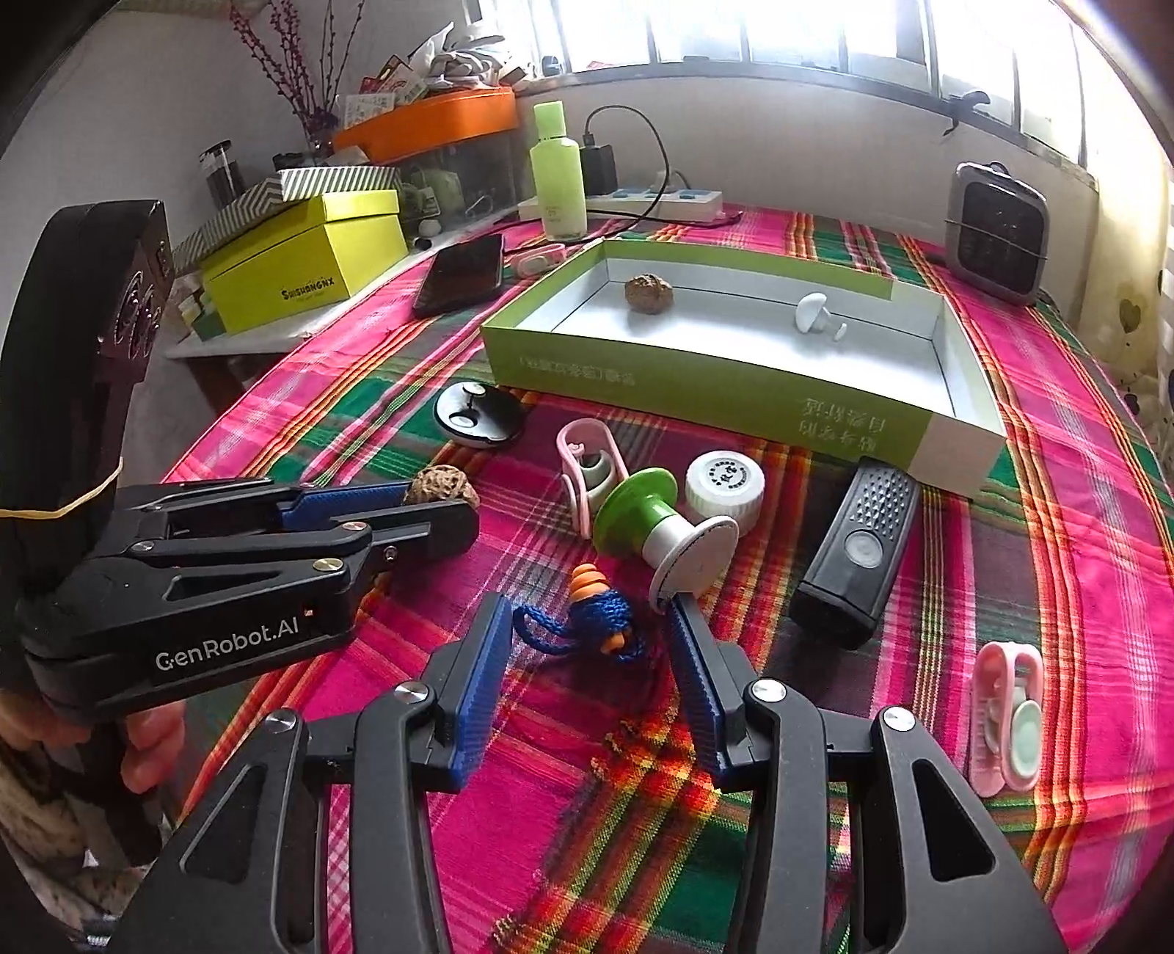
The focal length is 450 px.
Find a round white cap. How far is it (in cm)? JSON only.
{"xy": [723, 481], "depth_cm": 14.4}
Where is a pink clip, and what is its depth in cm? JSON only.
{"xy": [588, 463], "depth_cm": 17.1}
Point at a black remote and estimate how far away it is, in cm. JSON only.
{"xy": [859, 544], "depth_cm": 11.6}
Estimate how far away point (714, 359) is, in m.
0.16
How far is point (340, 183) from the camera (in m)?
0.37
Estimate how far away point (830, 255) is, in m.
0.34
